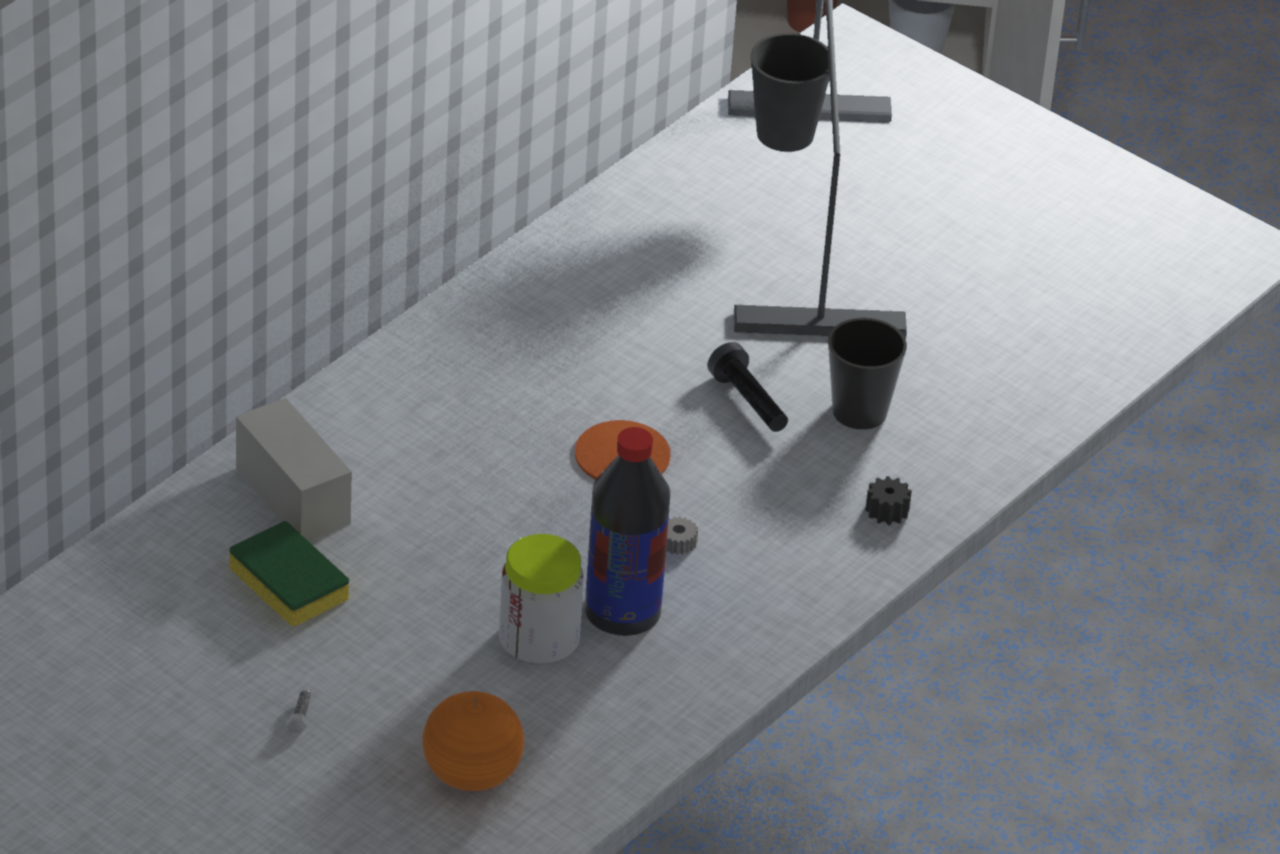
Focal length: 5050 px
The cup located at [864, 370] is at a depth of 4.52 metres.
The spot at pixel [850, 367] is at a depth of 4.52 metres.
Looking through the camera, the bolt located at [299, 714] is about 4.24 metres away.
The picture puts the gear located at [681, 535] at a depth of 4.43 metres.
